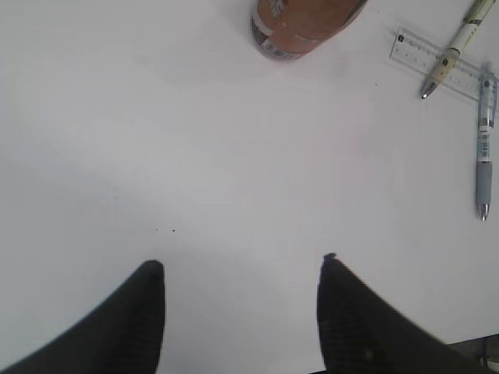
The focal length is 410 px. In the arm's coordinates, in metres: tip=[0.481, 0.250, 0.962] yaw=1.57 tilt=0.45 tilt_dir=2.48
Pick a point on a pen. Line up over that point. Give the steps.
Pen: at (488, 80)
Spot straight below the gripper: (166, 219)
Gap right in the picture ~ 0.295 m
Gap up in the picture ~ 0.123 m
Picture right, in the arm's axes = (cos(yaw), sin(yaw)) = (cos(1.57), sin(1.57)) = (0.001, 1.000)
Picture up, in the arm's axes = (-sin(yaw), cos(yaw)) = (-1.000, 0.001)
Move = gap right * picture right + gap up * picture up = 0.295 * (0.001, 1.000) + 0.123 * (-1.000, 0.001) = (-0.123, 0.295) m
Goal = tip + move = (0.481, 0.250) + (-0.123, 0.295) = (0.358, 0.545) m
Length of the move = sqrt((-0.123)**2 + 0.295**2) = 0.320 m
Already lined up (within 0.02 m)? 0.320 >= 0.02, so no
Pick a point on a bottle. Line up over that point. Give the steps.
Bottle: at (290, 26)
Spot straight below the gripper: (166, 219)
Gap right in the picture ~ 0.072 m
Gap up in the picture ~ 0.130 m
Picture right, in the arm's axes = (cos(yaw), sin(yaw)) = (cos(1.57), sin(1.57)) = (0.001, 1.000)
Picture up, in the arm's axes = (-sin(yaw), cos(yaw)) = (-1.000, 0.001)
Move = gap right * picture right + gap up * picture up = 0.072 * (0.001, 1.000) + 0.130 * (-1.000, 0.001) = (-0.130, 0.072) m
Goal = tip + move = (0.481, 0.250) + (-0.130, 0.072) = (0.351, 0.322) m
Length of the move = sqrt((-0.130)**2 + 0.072**2) = 0.149 m
Already lined up (within 0.02 m)? 0.149 >= 0.02, so no
